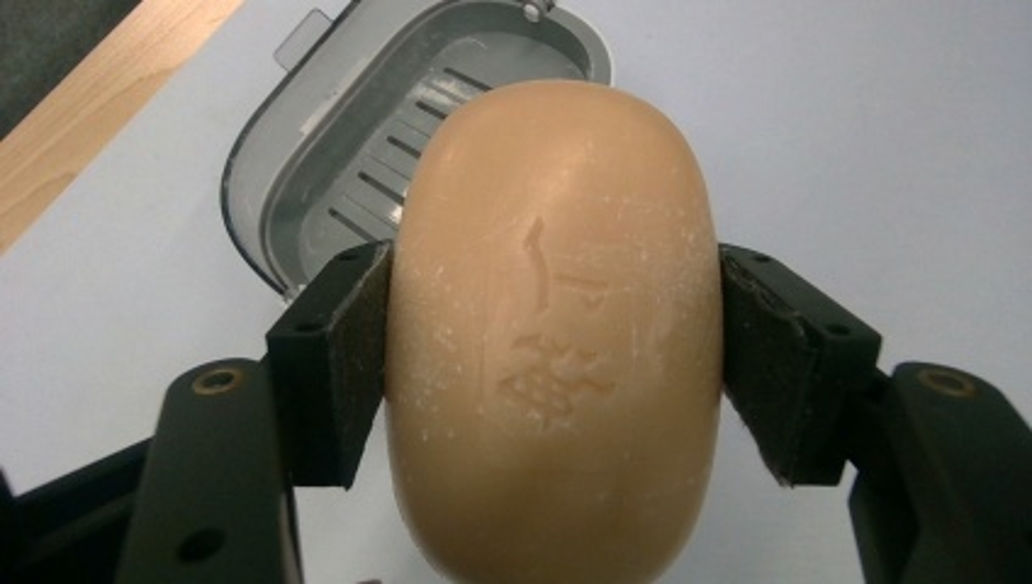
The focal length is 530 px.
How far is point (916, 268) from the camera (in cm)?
19.4
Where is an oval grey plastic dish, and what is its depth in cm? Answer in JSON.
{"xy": [410, 54], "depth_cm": 18.4}
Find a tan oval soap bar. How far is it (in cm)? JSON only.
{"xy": [553, 322], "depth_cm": 7.9}
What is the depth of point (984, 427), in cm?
6.2
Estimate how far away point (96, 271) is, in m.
0.212
